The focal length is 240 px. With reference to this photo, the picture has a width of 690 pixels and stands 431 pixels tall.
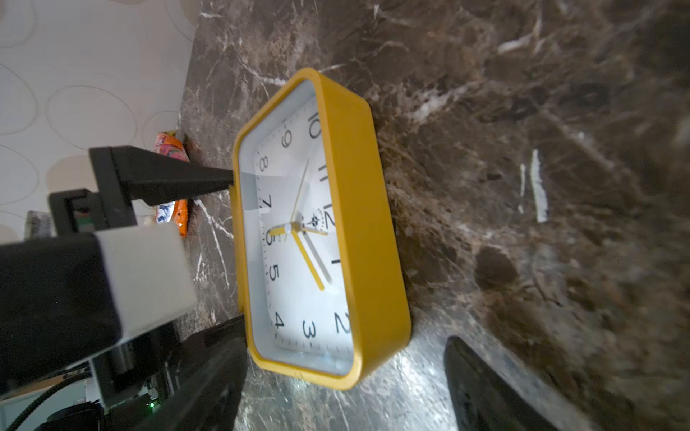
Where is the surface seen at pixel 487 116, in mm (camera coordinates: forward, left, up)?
(106, -63, 40)

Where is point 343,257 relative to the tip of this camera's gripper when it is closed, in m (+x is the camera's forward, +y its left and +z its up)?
(0.007, 0.001, 0.033)

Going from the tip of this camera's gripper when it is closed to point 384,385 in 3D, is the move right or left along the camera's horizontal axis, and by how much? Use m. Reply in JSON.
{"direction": "right", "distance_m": 0.022}

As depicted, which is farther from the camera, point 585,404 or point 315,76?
point 315,76

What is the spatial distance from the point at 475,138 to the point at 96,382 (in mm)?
207

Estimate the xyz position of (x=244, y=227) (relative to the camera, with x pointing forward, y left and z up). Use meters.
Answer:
(0.168, 0.068, -0.009)

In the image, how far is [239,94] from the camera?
261 mm

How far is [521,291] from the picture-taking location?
3.78 inches

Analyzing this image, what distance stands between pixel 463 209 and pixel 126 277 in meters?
0.126

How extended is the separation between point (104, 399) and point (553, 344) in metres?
0.199

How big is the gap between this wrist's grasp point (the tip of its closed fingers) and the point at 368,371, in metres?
0.017

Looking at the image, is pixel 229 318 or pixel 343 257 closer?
pixel 343 257

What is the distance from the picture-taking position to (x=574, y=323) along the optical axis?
0.086 metres

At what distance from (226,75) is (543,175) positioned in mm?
320

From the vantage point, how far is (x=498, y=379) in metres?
0.072

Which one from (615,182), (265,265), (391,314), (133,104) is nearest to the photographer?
(615,182)

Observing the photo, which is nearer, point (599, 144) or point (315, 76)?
point (599, 144)

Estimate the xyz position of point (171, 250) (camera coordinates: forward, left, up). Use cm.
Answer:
(8.0, 5.7, -1.1)

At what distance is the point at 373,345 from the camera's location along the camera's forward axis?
102 mm

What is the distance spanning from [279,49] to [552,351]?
25.9cm

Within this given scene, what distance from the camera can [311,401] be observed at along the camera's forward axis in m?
0.174

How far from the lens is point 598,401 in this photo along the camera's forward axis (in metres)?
0.081

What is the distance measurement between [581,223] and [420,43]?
0.347 ft

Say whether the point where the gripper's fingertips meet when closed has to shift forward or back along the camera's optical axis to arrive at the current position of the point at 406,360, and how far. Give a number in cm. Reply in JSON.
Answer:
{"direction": "forward", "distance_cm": 3.2}

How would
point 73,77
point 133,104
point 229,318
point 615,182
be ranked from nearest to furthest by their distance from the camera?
1. point 615,182
2. point 229,318
3. point 73,77
4. point 133,104

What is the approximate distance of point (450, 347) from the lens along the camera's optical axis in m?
0.090

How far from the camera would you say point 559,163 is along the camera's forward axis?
90mm
